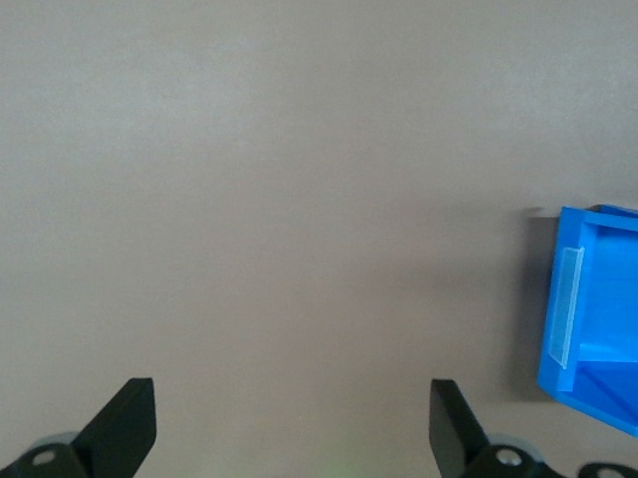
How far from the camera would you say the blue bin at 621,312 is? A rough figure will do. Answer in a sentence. In camera coordinates, the blue bin at 621,312 has a depth of 63cm.
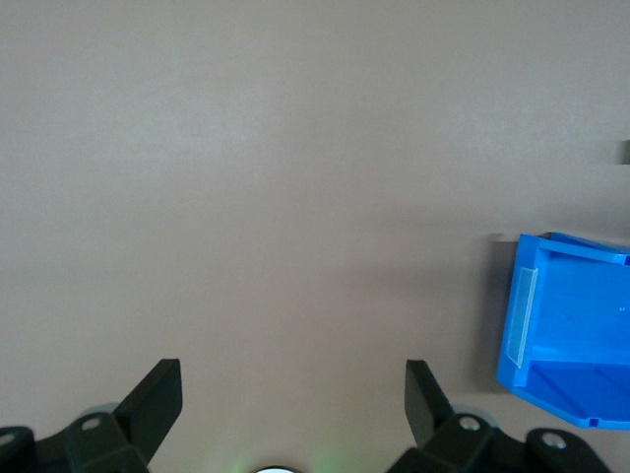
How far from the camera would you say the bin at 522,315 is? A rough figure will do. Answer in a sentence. In camera coordinates, the bin at 522,315 has a depth of 57cm.
